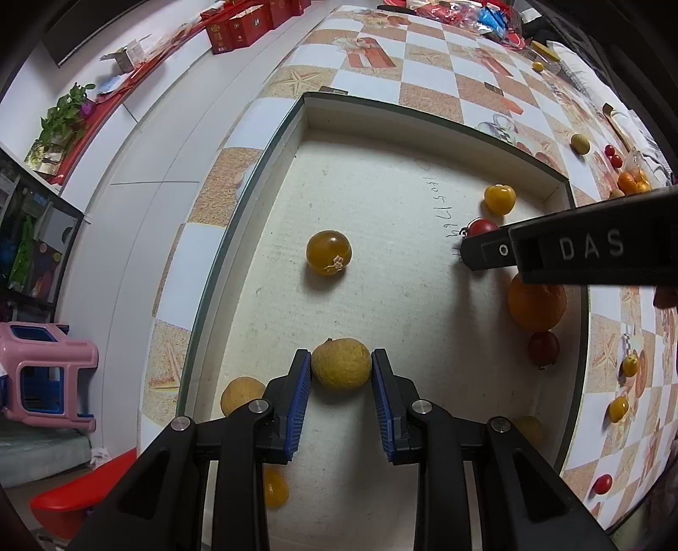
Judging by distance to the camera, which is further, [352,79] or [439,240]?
[352,79]

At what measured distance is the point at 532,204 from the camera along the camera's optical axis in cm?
16.0

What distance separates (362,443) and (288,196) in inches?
5.91

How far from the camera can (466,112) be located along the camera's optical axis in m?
0.189

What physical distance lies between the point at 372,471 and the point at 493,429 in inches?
3.34

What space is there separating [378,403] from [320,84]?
256mm

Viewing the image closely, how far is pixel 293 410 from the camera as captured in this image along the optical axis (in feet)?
0.261

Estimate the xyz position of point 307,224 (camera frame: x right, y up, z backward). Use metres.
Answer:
(-0.020, 0.038, -0.150)

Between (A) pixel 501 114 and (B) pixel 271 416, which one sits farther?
(A) pixel 501 114

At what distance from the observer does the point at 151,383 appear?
0.125m

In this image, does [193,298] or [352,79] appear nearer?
[193,298]

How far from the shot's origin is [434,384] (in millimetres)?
128

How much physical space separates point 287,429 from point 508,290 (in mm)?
137

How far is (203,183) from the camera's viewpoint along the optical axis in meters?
0.159

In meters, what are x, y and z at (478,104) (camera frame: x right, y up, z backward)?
(0.143, 0.192, -0.194)

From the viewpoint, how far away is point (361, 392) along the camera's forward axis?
127 millimetres

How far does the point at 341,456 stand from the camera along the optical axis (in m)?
0.119
